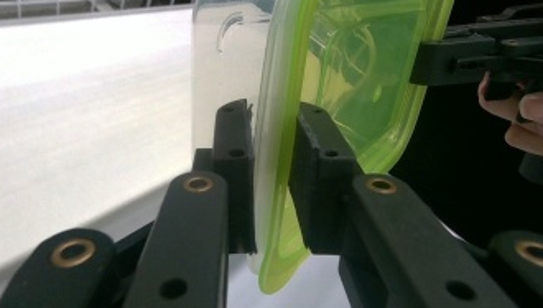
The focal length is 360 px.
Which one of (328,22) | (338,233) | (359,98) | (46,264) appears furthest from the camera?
(359,98)

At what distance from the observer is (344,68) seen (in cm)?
18.9

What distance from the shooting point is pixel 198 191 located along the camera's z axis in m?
0.071

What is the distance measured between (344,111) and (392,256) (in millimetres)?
147

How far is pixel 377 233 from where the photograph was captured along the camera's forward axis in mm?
66

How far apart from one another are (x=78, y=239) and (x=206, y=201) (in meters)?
0.023

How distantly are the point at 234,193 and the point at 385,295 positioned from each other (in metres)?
0.037

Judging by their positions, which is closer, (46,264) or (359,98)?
(46,264)

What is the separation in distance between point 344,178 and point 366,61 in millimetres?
127

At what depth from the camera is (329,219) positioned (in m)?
0.088

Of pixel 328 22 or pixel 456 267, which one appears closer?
pixel 456 267

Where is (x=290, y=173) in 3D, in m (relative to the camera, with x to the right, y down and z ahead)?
(0.005, 0.006, 0.104)

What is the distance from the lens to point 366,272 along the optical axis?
75 millimetres

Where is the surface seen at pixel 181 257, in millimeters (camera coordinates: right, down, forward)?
(-14, 16, 55)

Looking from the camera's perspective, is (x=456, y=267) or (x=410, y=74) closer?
(x=456, y=267)

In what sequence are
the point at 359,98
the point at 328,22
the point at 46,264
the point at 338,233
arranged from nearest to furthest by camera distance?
the point at 46,264, the point at 338,233, the point at 328,22, the point at 359,98

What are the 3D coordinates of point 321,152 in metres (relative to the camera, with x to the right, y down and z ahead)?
(0.011, 0.000, 0.084)

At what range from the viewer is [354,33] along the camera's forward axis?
18.3cm

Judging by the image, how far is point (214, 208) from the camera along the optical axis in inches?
2.61

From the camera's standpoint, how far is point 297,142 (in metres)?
0.099

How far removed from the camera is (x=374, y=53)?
0.638ft

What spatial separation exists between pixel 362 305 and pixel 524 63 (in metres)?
0.183

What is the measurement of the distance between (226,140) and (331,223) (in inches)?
1.29
